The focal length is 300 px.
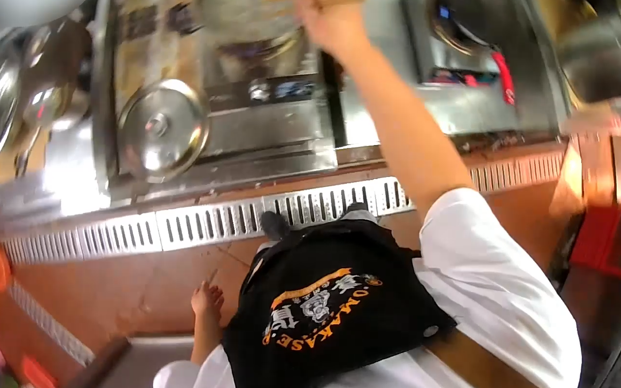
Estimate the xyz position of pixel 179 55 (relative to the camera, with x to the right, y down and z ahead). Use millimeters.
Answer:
(-417, -434, 798)

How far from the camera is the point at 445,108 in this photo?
924mm

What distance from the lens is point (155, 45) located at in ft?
2.545

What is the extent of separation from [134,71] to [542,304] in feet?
3.502

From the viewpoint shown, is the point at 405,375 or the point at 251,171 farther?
the point at 251,171

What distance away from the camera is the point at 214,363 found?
0.321 m

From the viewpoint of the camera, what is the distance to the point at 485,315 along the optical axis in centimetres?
19.9

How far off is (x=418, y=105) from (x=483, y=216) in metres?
0.162

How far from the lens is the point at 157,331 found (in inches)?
55.04

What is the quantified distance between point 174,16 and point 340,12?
50.3 cm

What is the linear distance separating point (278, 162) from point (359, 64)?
639 mm

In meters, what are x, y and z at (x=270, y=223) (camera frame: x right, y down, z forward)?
(-0.198, 0.147, 1.471)

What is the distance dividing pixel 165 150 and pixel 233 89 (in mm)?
265

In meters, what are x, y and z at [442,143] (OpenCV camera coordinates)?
(0.174, -0.067, 0.364)

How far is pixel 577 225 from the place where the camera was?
5.362 feet

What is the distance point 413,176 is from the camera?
40.0cm

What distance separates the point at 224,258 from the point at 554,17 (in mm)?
1820

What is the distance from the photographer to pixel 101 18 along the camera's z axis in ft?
1.990

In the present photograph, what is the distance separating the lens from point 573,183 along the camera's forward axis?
5.419 ft
